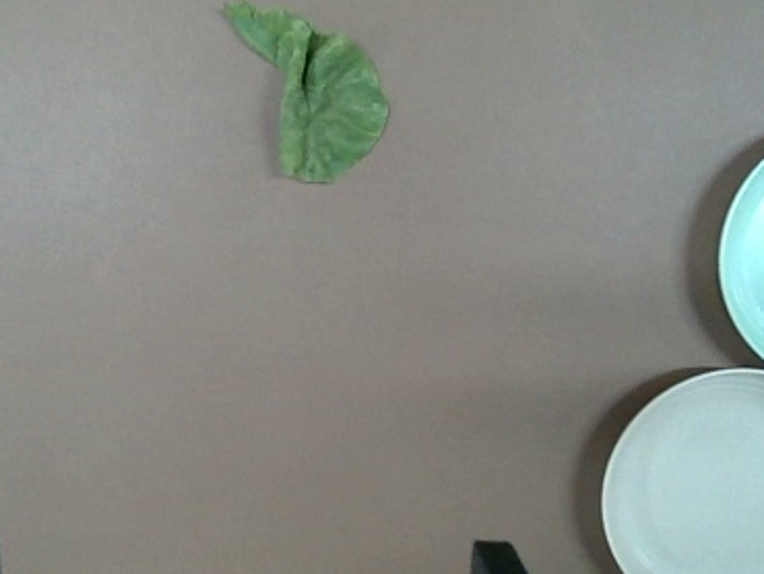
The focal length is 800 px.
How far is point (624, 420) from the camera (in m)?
0.611
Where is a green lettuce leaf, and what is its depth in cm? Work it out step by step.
Location: (333, 102)
Endpoints: (290, 13), (346, 169)
Apparent span = √((346 - 290)² + (169 - 13)²) = 166 px
Actual span ≈ 11.9 cm
Depth = focal length × actual span / apparent span = 800 × 11.9 / 166 = 57.3 cm
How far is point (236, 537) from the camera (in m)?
0.625
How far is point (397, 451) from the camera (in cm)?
61.6
